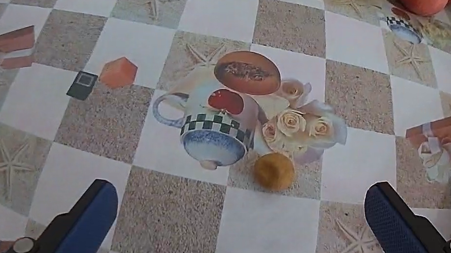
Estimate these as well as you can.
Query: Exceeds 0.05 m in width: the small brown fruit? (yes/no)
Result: No
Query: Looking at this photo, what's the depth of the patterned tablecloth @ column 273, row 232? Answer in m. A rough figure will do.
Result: 0.18
